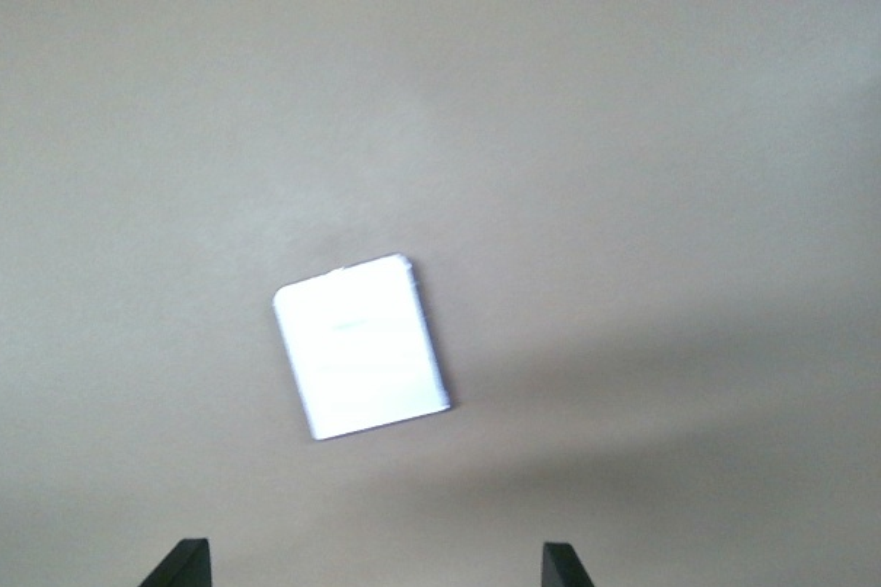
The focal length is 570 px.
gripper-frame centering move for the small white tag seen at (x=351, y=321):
left 2.5 cm / up 5.9 cm
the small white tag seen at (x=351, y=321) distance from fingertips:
16.8 cm
